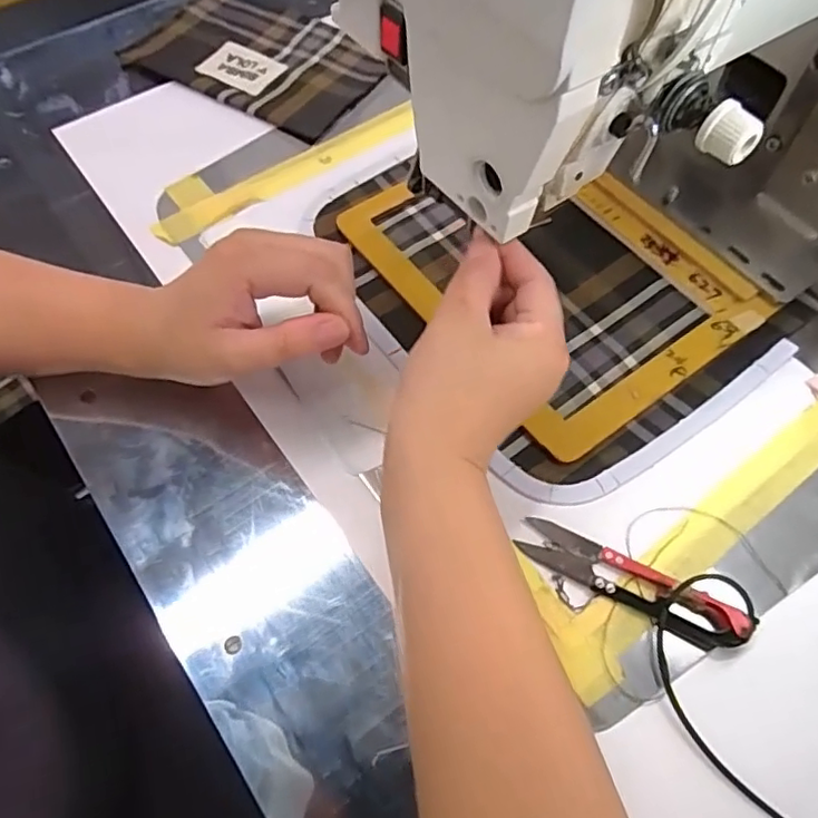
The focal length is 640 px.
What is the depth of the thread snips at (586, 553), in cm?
29.8
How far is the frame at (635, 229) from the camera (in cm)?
39.2
